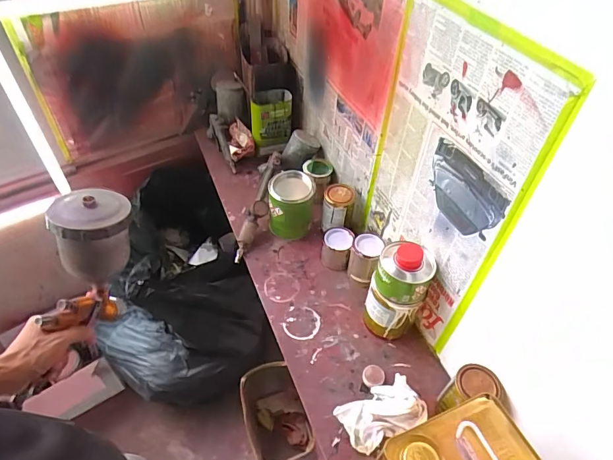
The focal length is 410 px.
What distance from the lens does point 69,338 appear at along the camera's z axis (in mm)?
592

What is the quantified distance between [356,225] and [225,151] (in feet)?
1.431

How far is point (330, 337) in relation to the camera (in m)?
0.839

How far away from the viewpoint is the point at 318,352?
81.9 cm

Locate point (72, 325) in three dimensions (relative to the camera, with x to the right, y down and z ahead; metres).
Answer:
(-0.346, 0.141, 0.610)

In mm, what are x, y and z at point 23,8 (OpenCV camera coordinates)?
(-615, -481, 897)

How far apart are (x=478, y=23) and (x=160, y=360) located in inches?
45.65

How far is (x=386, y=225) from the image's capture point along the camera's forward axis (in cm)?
87.1

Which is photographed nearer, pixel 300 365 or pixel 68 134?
pixel 300 365

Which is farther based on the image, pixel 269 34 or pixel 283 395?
pixel 269 34

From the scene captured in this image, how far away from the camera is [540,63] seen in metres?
0.455

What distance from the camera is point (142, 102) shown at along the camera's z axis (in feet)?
3.981

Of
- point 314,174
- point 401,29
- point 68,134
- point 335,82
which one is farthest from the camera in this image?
point 68,134

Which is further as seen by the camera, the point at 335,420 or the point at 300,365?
the point at 300,365

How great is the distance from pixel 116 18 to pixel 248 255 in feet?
2.262

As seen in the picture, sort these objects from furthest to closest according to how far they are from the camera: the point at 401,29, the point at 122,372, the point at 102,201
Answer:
1. the point at 122,372
2. the point at 401,29
3. the point at 102,201

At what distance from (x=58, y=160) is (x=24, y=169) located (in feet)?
0.281

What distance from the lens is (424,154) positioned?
69.2 centimetres

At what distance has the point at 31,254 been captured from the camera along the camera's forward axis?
4.048 ft

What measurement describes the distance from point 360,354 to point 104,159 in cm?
93.0

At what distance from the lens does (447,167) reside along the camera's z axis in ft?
2.129

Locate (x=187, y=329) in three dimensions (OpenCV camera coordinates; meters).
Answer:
(-0.323, 0.271, 1.119)

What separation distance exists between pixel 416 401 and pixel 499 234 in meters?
0.319
